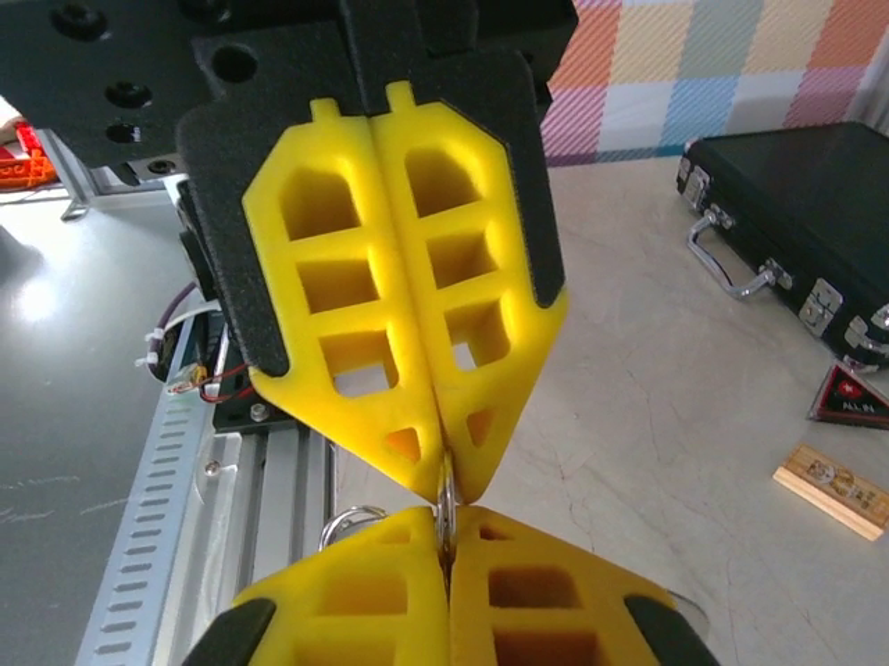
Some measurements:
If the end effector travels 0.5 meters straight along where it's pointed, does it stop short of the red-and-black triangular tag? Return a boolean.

False

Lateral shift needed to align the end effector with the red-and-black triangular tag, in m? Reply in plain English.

0.290 meters right to line up with the red-and-black triangular tag.

